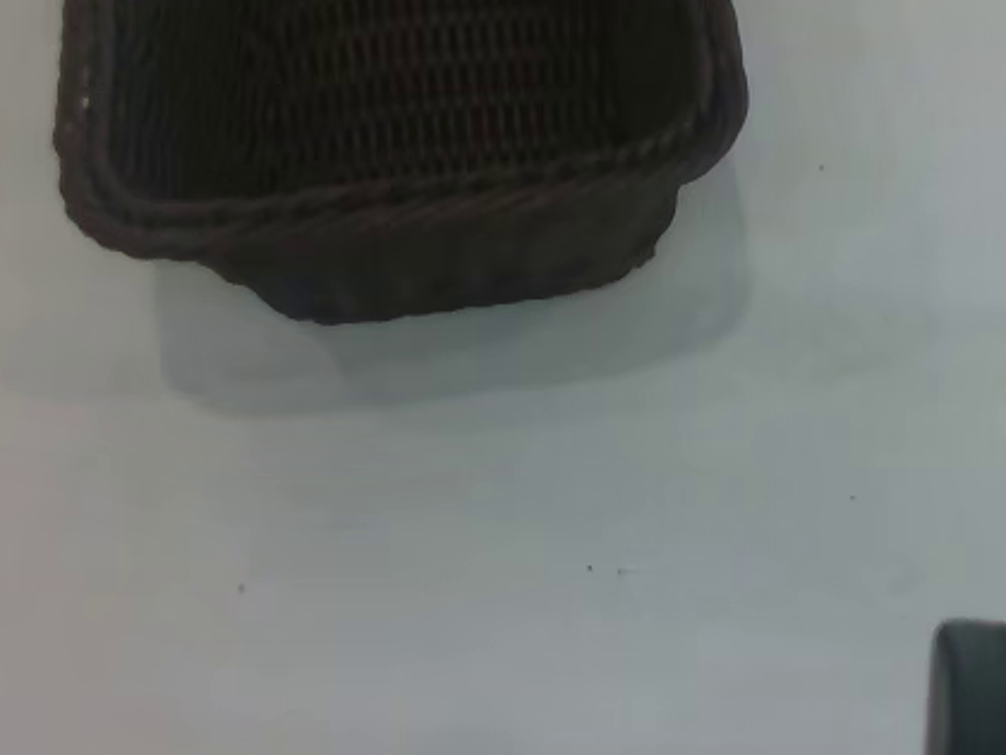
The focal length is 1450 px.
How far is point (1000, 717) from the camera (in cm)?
10.5
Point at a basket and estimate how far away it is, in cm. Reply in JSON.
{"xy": [398, 44], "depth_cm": 55.5}
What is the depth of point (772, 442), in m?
0.487
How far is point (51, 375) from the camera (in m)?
0.492
